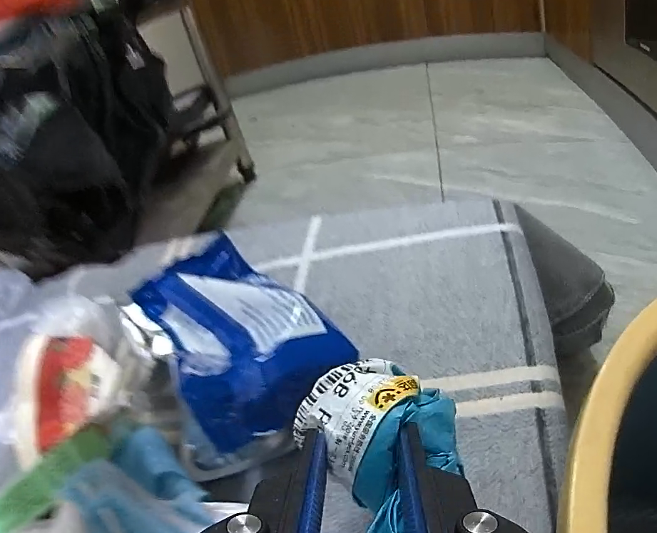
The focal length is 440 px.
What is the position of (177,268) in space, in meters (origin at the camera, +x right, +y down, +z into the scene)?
(-0.100, -0.001, 0.281)

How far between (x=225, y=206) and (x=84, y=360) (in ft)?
2.369

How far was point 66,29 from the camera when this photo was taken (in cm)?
9.7

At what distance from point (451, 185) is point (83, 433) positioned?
0.728 m

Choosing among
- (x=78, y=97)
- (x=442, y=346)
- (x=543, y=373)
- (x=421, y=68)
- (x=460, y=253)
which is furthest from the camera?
(x=421, y=68)

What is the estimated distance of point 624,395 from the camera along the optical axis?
0.135m

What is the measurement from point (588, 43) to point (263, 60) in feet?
3.653

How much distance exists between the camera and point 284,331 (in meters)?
0.198

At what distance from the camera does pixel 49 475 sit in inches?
5.35

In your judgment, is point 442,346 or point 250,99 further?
point 250,99

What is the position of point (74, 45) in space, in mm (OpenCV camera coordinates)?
(-72, -65, 97)

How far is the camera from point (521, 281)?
23.5 centimetres

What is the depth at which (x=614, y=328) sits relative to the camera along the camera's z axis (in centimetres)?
45.0

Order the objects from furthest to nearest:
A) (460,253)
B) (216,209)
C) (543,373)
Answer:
(216,209) > (460,253) > (543,373)

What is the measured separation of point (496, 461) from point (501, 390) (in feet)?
0.120

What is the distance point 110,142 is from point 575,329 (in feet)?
1.175

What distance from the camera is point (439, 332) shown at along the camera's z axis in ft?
0.735

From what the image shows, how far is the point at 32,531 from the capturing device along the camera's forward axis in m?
0.135

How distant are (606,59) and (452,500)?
1111 millimetres

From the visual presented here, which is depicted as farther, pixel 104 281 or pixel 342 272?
pixel 104 281

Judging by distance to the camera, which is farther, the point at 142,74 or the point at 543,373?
the point at 543,373

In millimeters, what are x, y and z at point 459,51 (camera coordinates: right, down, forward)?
(439, -782, 1386)

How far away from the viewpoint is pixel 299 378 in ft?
0.613
